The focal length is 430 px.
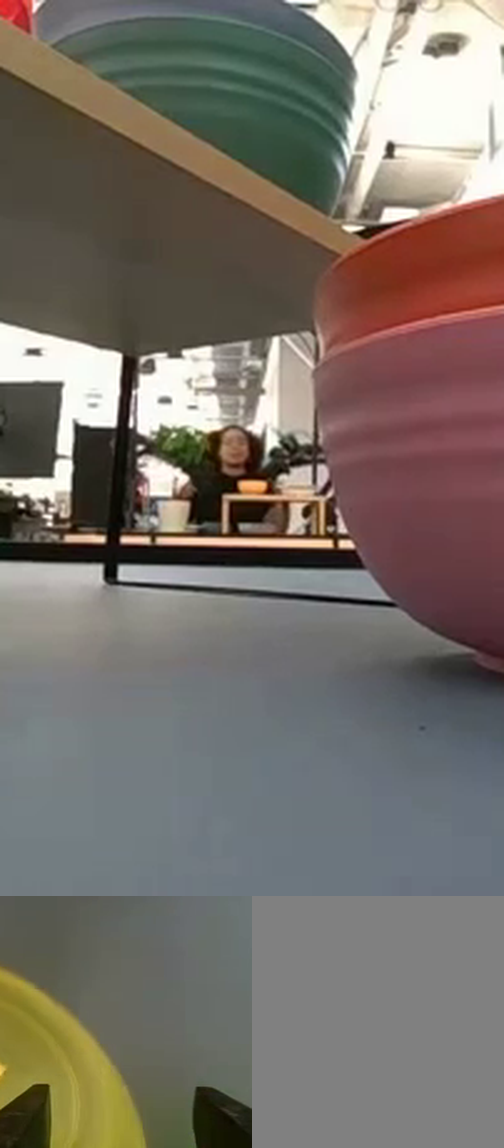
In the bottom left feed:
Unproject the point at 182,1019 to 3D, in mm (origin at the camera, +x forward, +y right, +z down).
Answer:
(146, 18, -1)

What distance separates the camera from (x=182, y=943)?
5.45 inches

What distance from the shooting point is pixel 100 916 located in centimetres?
13.4

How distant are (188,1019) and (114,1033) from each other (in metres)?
0.03

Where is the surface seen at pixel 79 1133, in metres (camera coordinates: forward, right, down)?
(0.148, -0.017, 0.039)

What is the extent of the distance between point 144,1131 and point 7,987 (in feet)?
0.23

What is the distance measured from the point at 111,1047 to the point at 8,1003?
3.7 centimetres

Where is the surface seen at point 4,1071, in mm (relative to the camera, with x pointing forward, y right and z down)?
(141, -41, 17)

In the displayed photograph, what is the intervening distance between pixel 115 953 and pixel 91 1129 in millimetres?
60

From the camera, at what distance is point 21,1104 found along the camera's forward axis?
90 millimetres

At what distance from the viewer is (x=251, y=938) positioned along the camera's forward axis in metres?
0.14

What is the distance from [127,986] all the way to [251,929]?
0.04 m

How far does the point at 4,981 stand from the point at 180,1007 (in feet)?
0.19

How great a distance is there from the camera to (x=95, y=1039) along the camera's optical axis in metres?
0.14

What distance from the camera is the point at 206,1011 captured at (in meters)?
0.14

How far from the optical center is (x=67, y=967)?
13.7 cm

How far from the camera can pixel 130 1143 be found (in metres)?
0.15

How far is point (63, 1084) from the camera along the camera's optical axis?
0.474 ft
